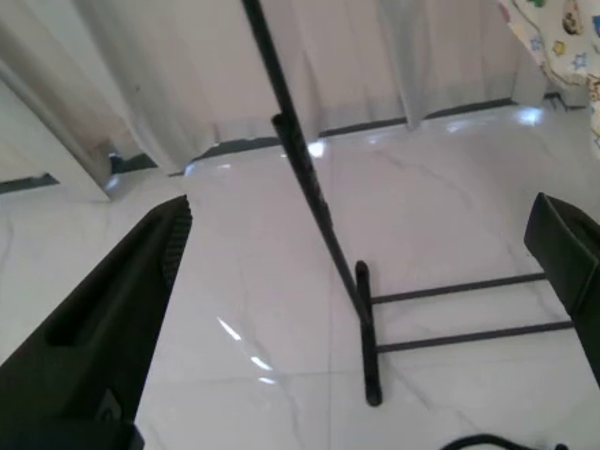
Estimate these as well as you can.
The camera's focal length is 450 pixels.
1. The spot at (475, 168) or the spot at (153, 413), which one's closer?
the spot at (153, 413)
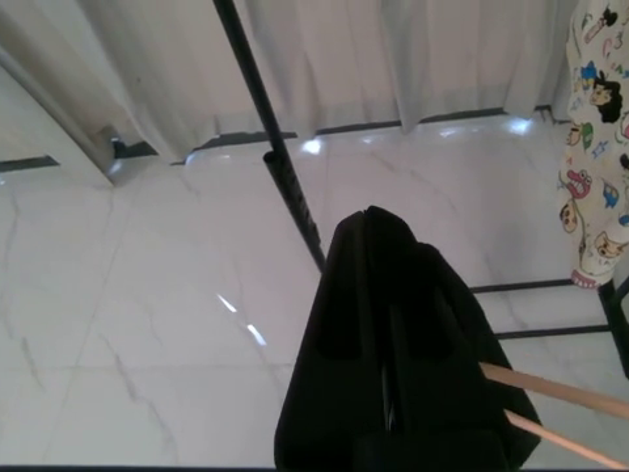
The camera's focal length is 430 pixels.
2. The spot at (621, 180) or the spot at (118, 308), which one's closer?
the spot at (621, 180)
